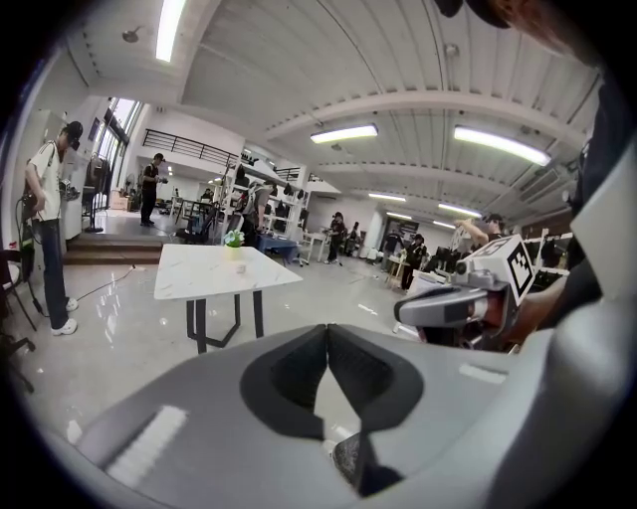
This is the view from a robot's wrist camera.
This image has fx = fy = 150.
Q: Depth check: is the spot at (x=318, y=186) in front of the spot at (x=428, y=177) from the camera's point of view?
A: No.
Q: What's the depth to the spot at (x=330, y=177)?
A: Approximately 4.86 meters.
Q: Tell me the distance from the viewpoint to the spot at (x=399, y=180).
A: Approximately 3.67 meters.
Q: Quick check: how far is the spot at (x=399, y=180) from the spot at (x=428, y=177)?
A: Approximately 1.09 meters.
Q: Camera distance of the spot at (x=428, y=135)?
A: Approximately 1.65 meters.
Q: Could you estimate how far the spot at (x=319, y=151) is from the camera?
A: Approximately 3.38 meters.
